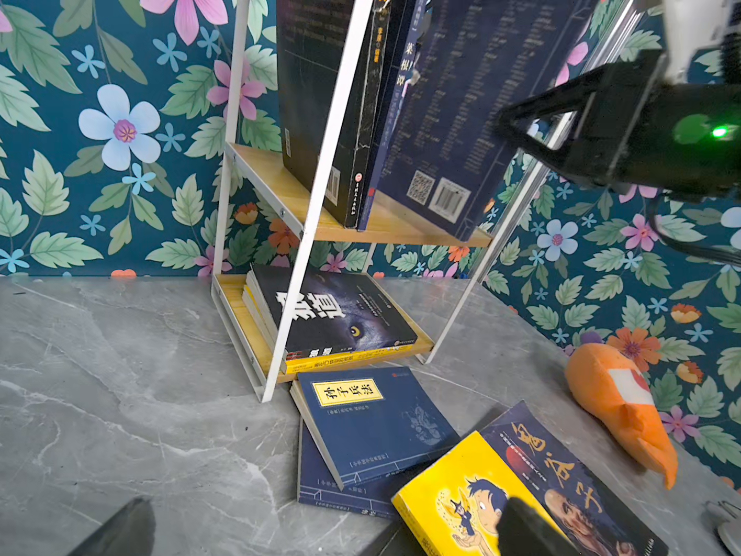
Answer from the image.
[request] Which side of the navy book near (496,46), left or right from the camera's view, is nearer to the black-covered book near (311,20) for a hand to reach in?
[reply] Left.
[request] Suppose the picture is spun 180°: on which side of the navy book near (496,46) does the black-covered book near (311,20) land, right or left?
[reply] Right.
